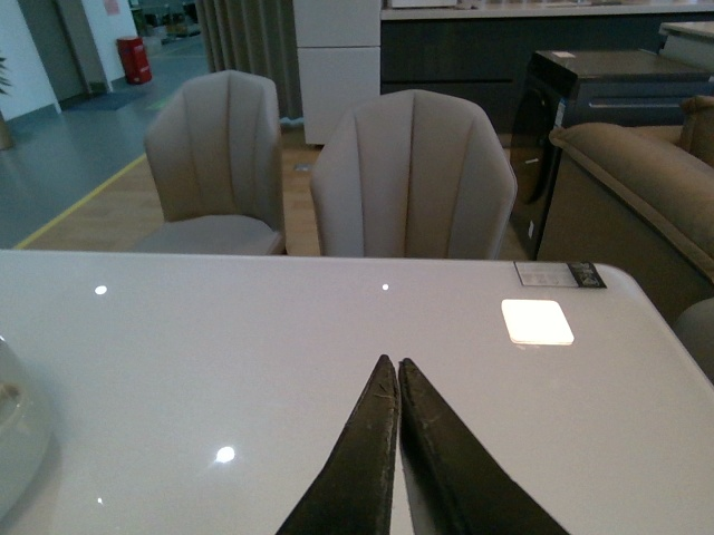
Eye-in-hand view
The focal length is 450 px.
In this picture, how far from the camera is pixel column 673, row 362?
Options: 590mm | 269mm
590mm
In this picture, how far from the camera is pixel column 187, row 478?
Options: 456mm | 165mm | 99mm | 274mm
456mm
In this picture, how far from the camera is pixel column 2, row 297?
Options: 1763mm | 736mm | 1139mm | 476mm
736mm
In this picture, how far from the camera is pixel column 54, row 367?
Options: 277mm | 592mm
592mm
